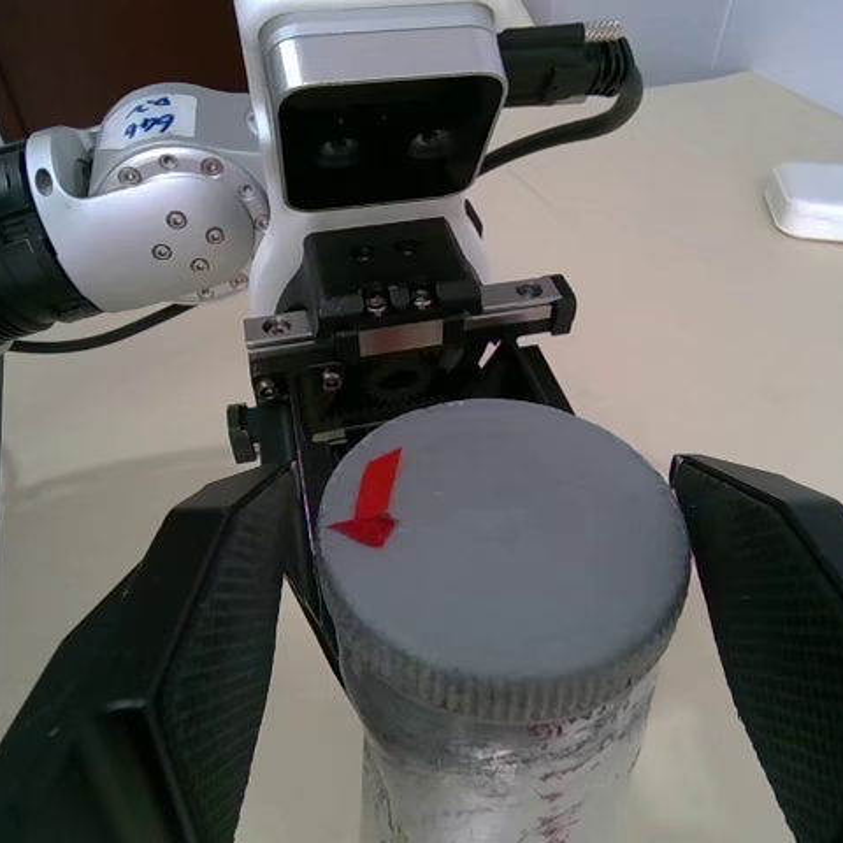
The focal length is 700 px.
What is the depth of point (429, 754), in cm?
8.9
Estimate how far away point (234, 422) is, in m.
0.166
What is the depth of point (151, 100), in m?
0.214
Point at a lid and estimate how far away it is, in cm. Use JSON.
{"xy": [499, 536], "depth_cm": 8.9}
